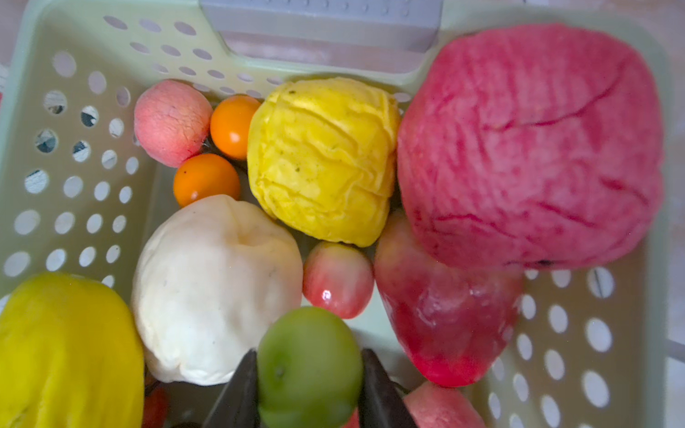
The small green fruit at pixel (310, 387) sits 3 in from the camera.
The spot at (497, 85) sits 3 in from the camera.
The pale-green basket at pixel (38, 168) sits 4 in from the camera.
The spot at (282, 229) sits 5 in from the camera.
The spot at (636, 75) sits 3 in from the camera.
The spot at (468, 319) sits 5 in from the camera.
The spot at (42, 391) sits 4 in from the camera.
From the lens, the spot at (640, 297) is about 4 in away.
